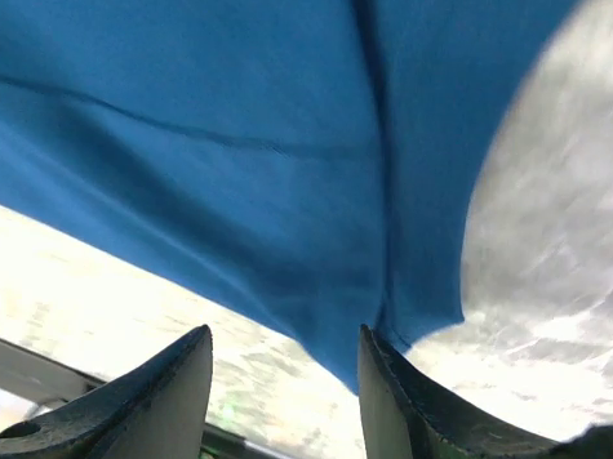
[INFO] the blue cloth @ x=269, y=137 axial distance ahead of gripper: 2 centimeters
